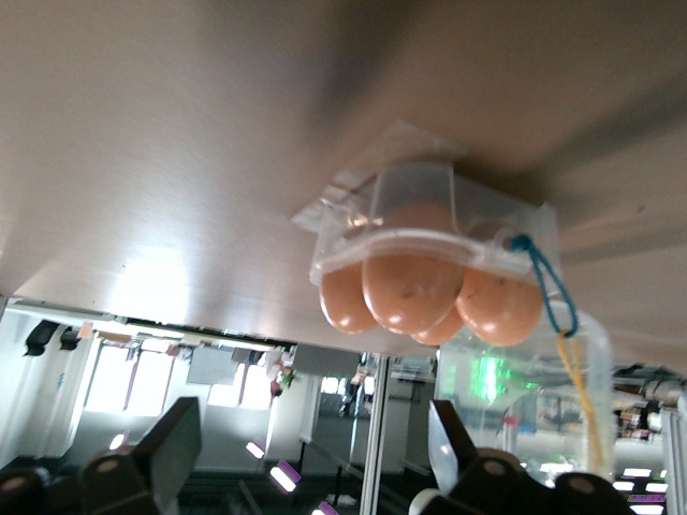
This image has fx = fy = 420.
Give me the direct distance from the box at (354, 208) to the spot at (327, 193).
Answer:
0.8 in
How far from the spot at (413, 69) is the spot at (547, 196)?
Answer:
3.7 in
